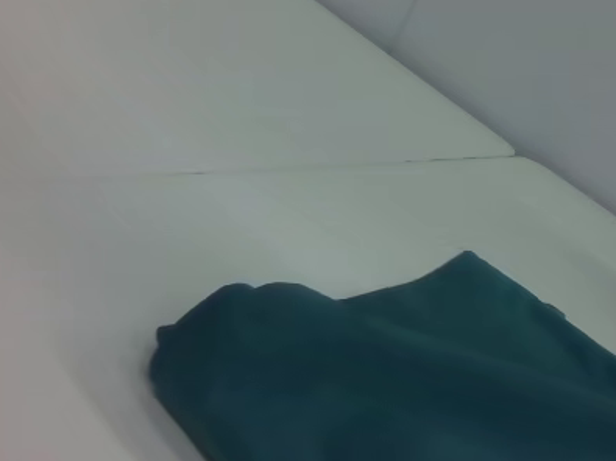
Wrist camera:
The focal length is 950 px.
The camera is separated from the point at (75, 338) by 397 millimetres.
In camera coordinates, the point at (222, 295) has a depth of 471 millimetres.
In this photo, of the point at (286, 401) and the point at (119, 55), the more distant one is the point at (119, 55).
Relative to the camera, the point at (490, 192) sits at a depth of 790 millimetres.
The distance from the camera to the point at (507, 63) is 943 millimetres.
By my estimate, the point at (420, 299) is 559 millimetres from the camera.
